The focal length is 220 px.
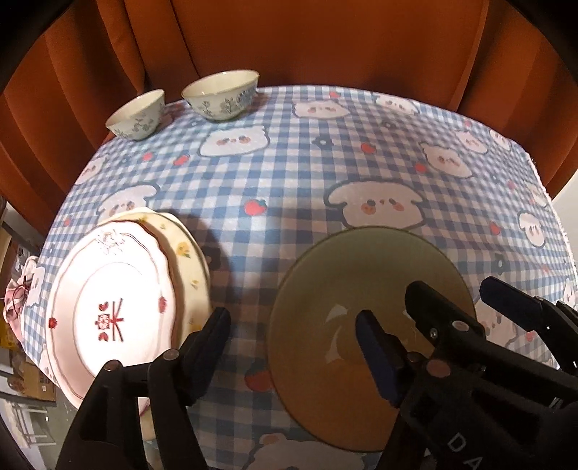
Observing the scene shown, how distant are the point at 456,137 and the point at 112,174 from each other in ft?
2.160

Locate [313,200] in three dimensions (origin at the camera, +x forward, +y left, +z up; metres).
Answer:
(0.229, -0.023, 0.056)

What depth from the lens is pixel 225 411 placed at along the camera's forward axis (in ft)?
0.453

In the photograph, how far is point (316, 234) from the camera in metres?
0.209

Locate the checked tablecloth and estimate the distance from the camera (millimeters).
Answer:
(289, 174), 247 millimeters

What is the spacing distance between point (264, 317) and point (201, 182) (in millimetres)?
179

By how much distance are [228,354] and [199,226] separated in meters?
0.130

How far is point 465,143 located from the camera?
30.9cm

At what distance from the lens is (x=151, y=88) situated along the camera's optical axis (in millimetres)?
320

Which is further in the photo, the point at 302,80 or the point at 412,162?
the point at 302,80

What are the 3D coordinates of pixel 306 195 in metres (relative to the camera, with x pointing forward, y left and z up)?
(0.232, -0.016, 0.062)

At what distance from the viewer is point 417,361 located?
6.1cm

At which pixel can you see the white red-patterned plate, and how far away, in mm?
(108, 307), 147 mm

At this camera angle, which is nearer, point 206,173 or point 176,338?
point 176,338

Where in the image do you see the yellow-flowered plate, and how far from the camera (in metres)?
[187,250], 0.154 metres

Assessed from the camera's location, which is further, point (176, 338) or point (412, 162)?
point (412, 162)

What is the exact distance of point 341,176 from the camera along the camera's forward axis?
0.246 metres

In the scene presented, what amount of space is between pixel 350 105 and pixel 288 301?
0.394 meters

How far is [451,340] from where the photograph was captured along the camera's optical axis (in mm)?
57

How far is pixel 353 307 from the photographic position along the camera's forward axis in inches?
5.26
